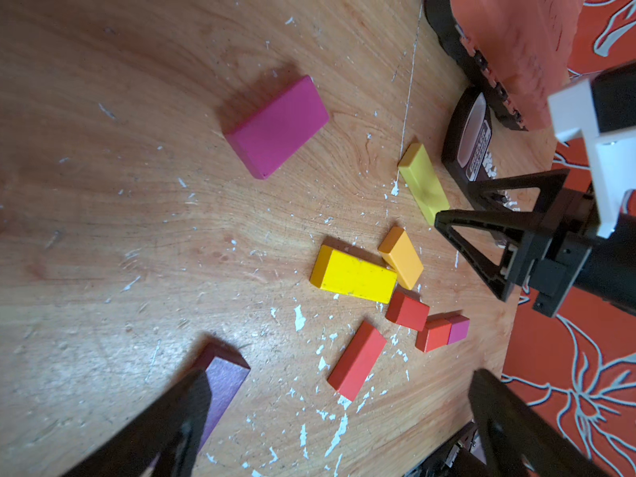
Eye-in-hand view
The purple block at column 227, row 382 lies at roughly 16.6cm from the camera.
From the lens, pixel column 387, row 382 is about 30.3cm away.
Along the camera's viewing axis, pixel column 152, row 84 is 12.9cm out.
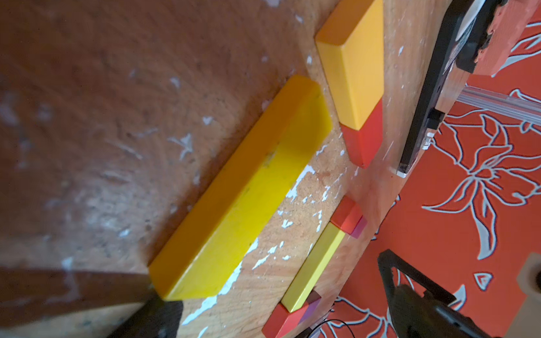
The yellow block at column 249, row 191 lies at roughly 8.2cm from the camera.
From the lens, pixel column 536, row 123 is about 55.2cm away.
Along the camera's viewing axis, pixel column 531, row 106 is 55.3cm out.
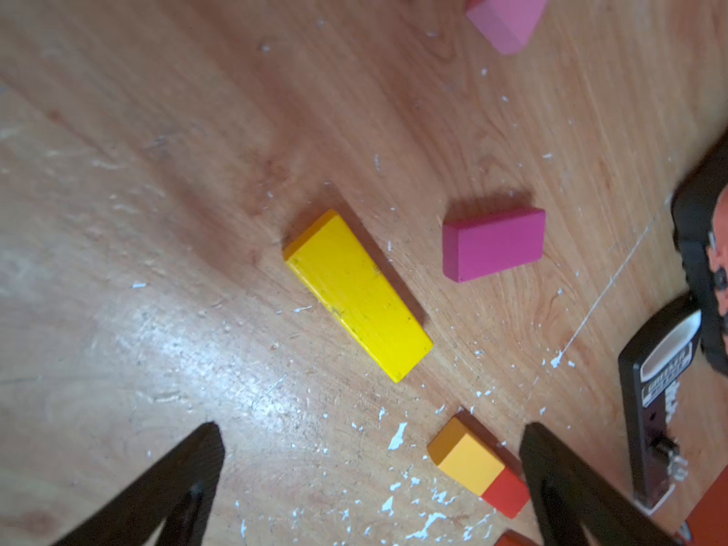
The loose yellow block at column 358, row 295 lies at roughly 14.5cm from the camera.
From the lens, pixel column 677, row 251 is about 26.0cm away.
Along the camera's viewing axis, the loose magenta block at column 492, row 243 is 16.3cm out.
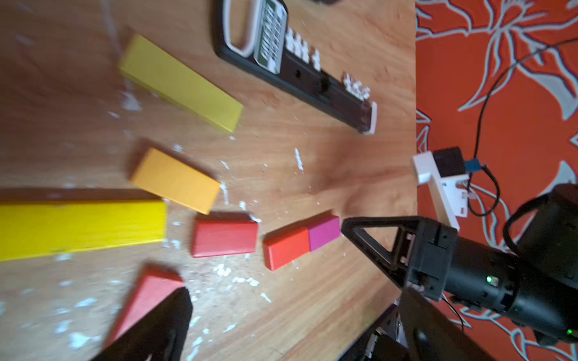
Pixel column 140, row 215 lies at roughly 15.9cm from the camera.
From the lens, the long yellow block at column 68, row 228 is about 13.7cm away.
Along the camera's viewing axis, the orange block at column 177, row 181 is 17.3cm out.
